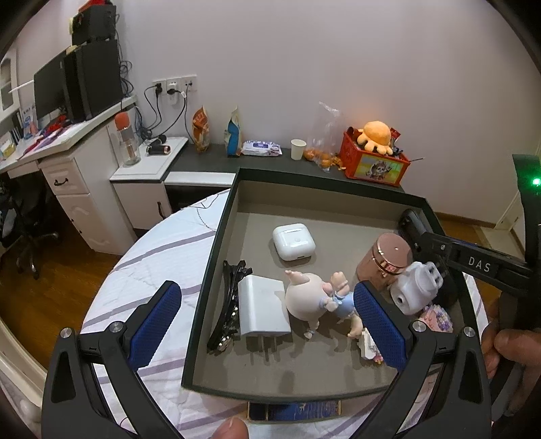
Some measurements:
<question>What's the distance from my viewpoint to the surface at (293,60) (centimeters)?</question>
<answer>The camera is 74.5 cm from the surface at (293,60).</answer>
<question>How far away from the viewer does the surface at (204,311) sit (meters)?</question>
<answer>That's 0.146 m.</answer>
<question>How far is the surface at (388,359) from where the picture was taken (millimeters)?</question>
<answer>The surface at (388,359) sits about 62 mm away.</answer>
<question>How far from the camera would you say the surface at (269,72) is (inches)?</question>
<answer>Estimated at 31.2 in.</answer>
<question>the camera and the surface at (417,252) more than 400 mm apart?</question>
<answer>Nope</answer>
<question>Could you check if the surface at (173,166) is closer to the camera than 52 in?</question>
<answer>Yep</answer>
